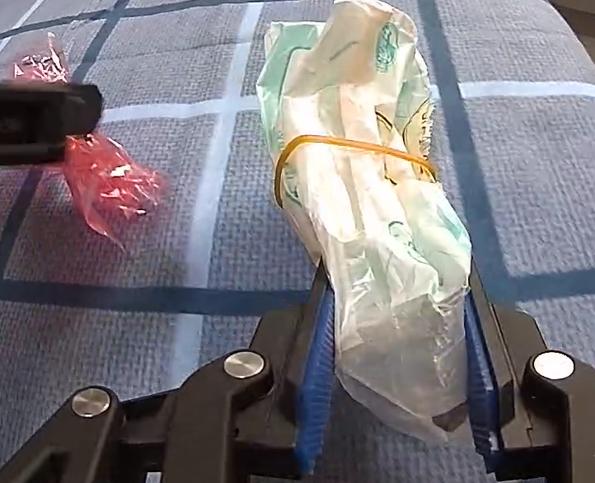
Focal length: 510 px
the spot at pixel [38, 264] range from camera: 20 cm.
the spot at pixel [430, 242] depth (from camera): 11 cm.
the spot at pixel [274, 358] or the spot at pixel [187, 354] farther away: The spot at pixel [187, 354].
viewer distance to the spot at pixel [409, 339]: 10 cm.
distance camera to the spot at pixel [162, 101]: 25 cm.
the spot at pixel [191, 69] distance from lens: 26 cm.
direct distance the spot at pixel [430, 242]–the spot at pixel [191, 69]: 20 cm.
